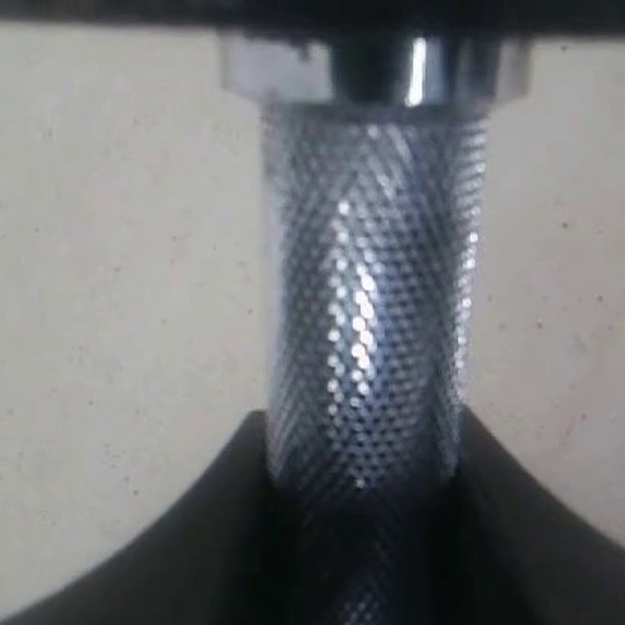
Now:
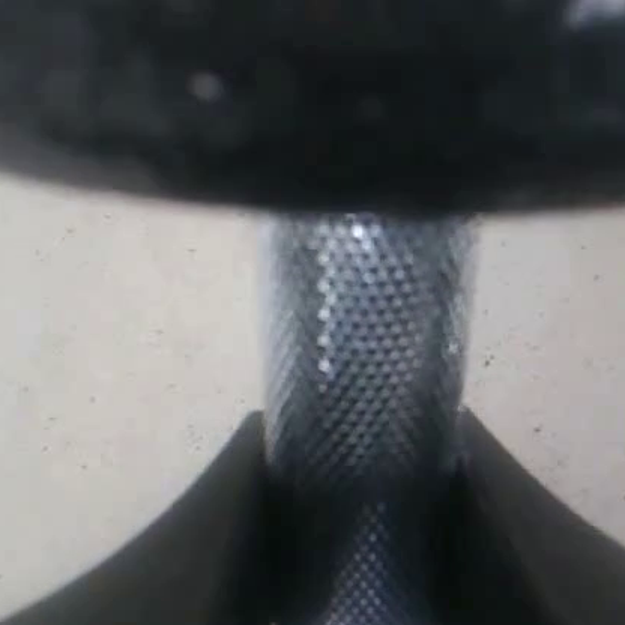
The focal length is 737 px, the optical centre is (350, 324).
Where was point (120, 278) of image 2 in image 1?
[48, 293]
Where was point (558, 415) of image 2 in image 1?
hidden
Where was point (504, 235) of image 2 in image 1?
hidden
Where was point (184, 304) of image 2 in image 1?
[109, 323]
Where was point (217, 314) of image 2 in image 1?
[141, 336]
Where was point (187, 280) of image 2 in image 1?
[113, 299]
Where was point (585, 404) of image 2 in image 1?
hidden
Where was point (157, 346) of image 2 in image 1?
[79, 363]
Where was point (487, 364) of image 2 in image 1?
hidden
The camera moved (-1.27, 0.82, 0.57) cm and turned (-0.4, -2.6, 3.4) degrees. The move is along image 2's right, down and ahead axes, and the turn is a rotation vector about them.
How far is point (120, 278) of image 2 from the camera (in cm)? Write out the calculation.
Match in image 1: (48, 293)
Lens distortion: small
Corrected for the turn = (48, 293) rotated by (0.4, 2.6, -3.4) degrees = (85, 305)
Disparity in x = 85 - 120 = -35 px
Pixels from centre = 85 - 350 = -265 px
Depth = (focal length × move right - pixels from centre × move ahead) / disparity = (737 × (-1.27) - (-265) × 0.57) / (-35) = (-935.99 - (-151.05)) / (-35) = -784.94 / (-35) = 22.4 cm
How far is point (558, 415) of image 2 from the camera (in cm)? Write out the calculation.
Match in image 1: hidden, so can't triangulate
Depth by eye ≈ 18.4 cm
